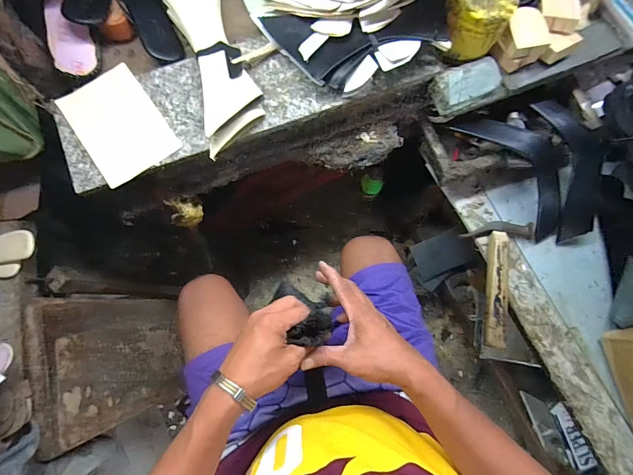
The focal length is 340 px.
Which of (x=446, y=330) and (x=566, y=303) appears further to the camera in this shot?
(x=446, y=330)

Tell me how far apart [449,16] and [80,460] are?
3.017ft

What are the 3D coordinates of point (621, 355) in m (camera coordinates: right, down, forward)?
(0.502, 0.194, 0.565)

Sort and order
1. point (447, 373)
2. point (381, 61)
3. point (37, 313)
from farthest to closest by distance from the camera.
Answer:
1. point (447, 373)
2. point (37, 313)
3. point (381, 61)

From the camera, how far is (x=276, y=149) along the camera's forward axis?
0.574m

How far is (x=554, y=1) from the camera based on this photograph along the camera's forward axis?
1.782 ft

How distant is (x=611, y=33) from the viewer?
22.00 inches

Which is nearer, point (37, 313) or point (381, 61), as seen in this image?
point (381, 61)

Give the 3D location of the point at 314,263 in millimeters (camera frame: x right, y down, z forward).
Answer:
(-7, 85, 1135)

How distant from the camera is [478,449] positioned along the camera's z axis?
36.1 cm

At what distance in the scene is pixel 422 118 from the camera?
0.653 meters

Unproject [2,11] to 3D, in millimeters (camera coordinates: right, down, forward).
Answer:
(-400, -287, 436)

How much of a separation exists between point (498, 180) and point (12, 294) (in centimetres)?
89.1

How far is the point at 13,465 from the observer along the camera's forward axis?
438mm

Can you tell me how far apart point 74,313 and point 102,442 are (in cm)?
25.9

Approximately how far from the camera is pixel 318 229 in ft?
3.749

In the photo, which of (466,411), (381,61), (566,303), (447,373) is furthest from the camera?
(447,373)

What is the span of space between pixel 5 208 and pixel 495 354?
1032mm

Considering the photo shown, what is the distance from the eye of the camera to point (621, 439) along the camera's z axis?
583 mm

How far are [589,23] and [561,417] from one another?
0.760 m

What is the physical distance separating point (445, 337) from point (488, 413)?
249mm

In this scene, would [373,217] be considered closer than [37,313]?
No

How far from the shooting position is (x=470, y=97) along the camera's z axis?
541 mm
